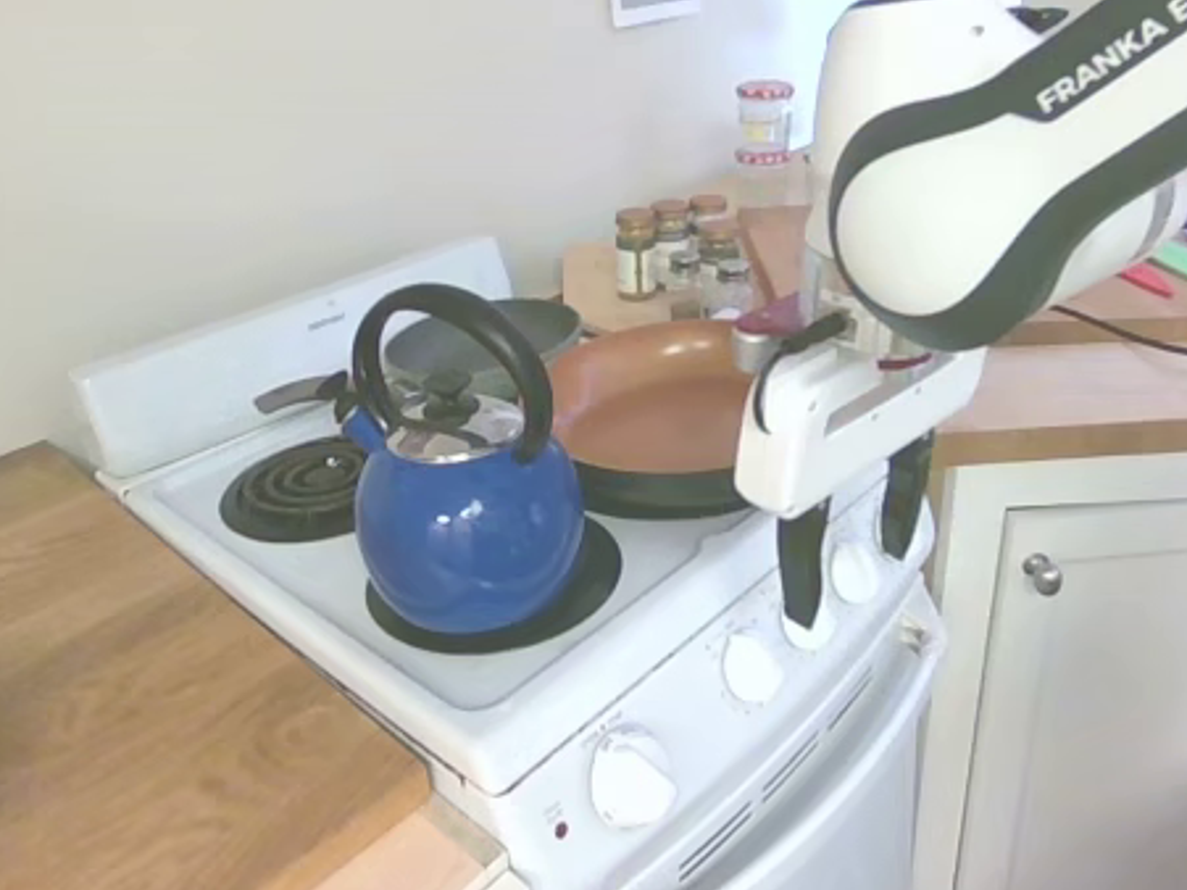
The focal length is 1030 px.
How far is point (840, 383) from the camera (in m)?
0.53
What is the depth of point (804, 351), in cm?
52.3
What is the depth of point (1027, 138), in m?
0.36
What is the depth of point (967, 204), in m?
0.38
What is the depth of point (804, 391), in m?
0.51
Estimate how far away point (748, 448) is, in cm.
53.1
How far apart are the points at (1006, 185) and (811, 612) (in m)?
0.32
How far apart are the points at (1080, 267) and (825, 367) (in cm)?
14.6
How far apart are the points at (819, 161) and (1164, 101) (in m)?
0.20
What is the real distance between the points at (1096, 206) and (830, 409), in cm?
20.3
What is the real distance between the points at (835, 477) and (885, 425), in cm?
4.7
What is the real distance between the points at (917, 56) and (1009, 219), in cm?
13.7
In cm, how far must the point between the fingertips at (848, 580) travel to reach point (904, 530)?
4.7
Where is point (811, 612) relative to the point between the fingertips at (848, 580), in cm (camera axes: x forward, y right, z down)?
-3.6, -3.2, 0.9
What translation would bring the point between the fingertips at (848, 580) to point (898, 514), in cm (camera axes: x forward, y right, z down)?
0.8, 3.3, -3.9
